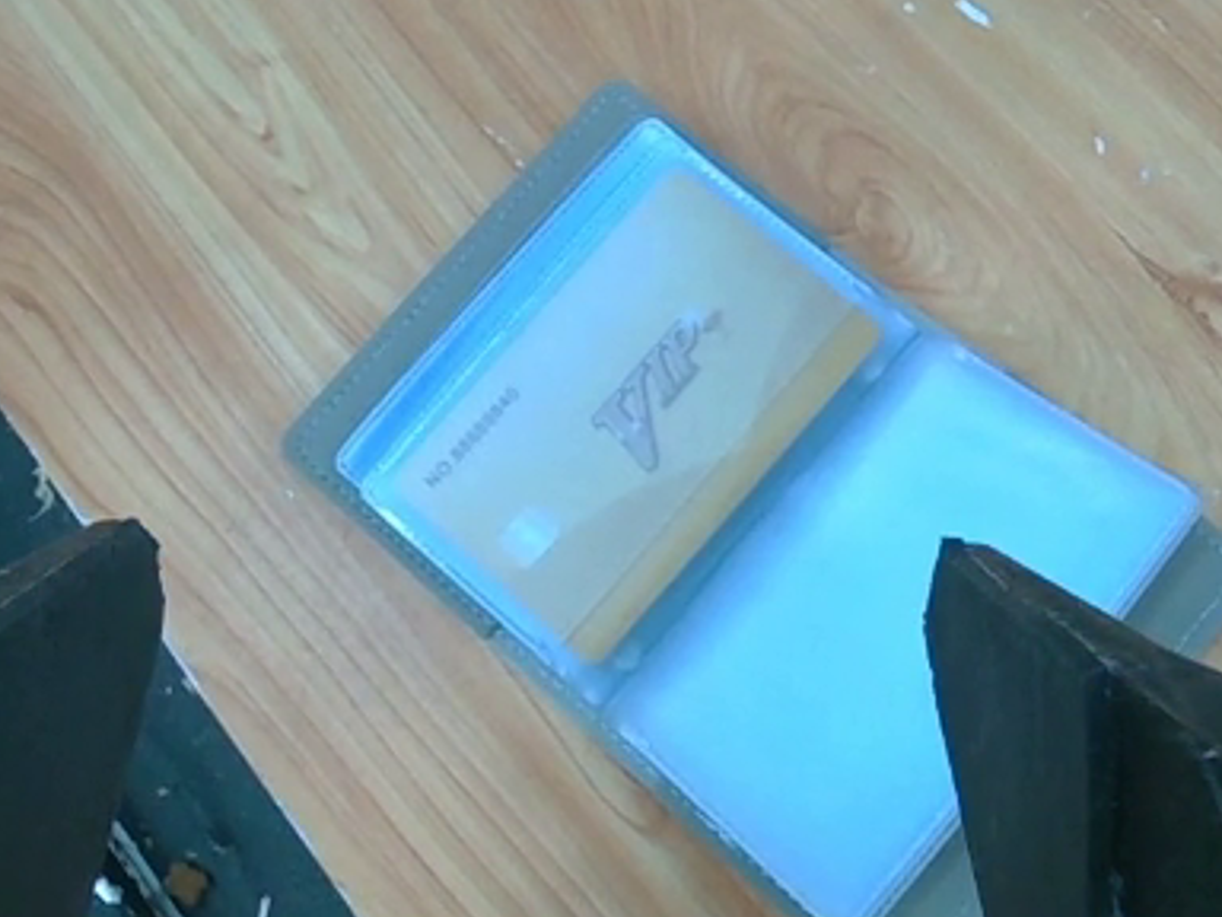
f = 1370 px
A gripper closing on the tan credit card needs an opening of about 5.4 centimeters.
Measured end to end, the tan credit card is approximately 8.5 centimeters.
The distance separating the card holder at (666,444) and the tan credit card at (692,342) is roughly 2.1 centimeters.
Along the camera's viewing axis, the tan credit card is 26.6 centimeters out.
